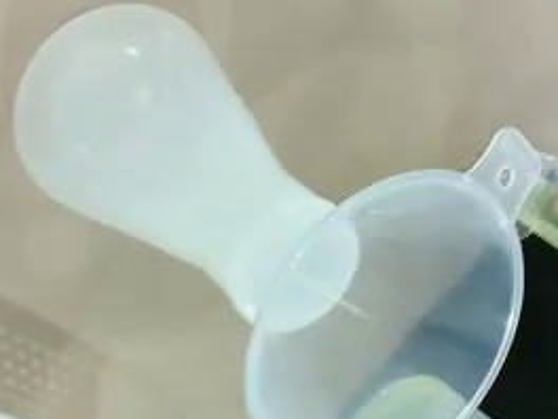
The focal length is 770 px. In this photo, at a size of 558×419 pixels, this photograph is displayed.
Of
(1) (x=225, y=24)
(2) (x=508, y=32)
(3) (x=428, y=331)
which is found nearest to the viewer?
(3) (x=428, y=331)

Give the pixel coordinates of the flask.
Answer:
[127,147]

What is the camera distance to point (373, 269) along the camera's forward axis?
0.758 ft

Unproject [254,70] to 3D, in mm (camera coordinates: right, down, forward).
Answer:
(-13, -75, 409)

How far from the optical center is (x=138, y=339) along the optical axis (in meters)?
0.45

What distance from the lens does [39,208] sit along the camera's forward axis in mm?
373

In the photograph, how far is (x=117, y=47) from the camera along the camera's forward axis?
0.34 metres

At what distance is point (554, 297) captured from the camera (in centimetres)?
58.4

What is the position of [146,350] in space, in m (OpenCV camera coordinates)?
(-0.081, 0.085, 0.458)

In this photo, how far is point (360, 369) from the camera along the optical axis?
23.5 cm

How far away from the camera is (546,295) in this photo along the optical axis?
0.59 metres

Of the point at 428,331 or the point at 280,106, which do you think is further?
the point at 280,106

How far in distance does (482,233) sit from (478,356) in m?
0.05

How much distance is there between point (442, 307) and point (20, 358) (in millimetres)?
264

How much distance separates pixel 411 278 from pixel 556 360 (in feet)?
1.24

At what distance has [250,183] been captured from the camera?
0.859 feet

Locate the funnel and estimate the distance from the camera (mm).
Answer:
[389, 314], 239 mm

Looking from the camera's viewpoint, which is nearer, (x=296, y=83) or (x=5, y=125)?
(x=5, y=125)

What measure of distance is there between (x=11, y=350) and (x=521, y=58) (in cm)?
39.2
